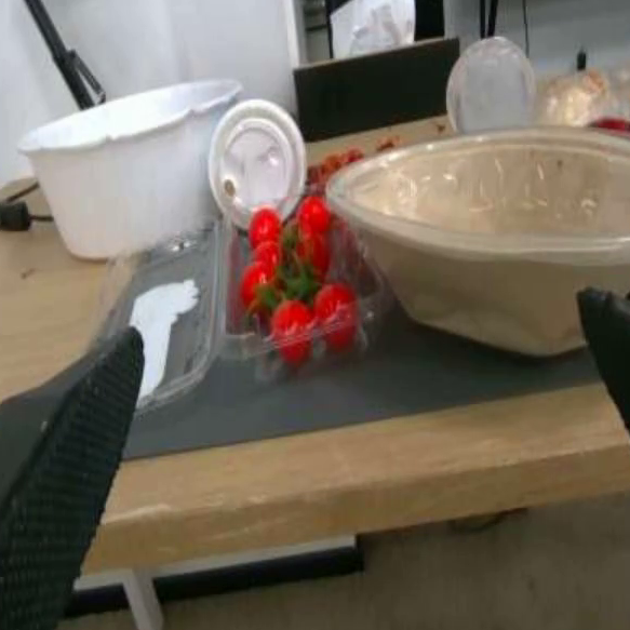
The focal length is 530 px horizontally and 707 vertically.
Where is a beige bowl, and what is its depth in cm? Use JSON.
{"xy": [527, 251], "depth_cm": 21.5}
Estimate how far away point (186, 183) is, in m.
0.482
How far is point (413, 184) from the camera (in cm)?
35.6
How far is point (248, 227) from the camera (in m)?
0.438
